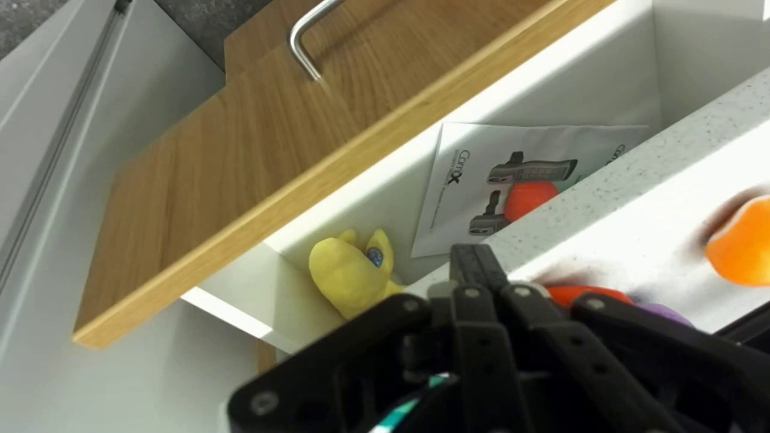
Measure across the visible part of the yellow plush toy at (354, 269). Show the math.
True size ≈ 7.5 cm
Edge pixels: (319, 289), (391, 249)
Apparent size = sqrt((391 - 319)^2 + (289 - 249)^2) = 82 px
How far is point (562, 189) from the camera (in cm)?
42.8
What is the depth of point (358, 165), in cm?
20.1
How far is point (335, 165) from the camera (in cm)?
19.8
